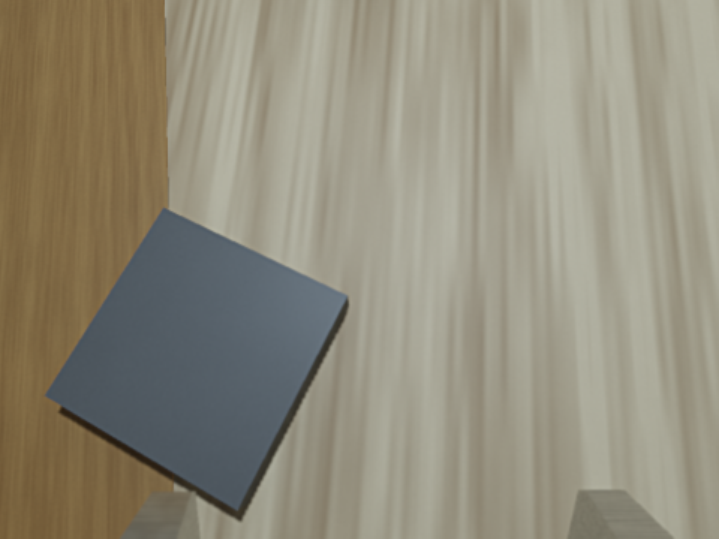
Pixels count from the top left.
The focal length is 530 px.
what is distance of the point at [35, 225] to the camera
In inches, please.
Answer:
about 5.6 inches
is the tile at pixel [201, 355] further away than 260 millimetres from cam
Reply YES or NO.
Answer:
NO
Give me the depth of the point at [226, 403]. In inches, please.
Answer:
about 4.6 inches
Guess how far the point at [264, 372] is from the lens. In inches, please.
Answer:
about 4.7 inches
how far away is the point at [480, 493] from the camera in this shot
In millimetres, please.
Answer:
about 122 millimetres
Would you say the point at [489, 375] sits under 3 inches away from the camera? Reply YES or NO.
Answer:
NO
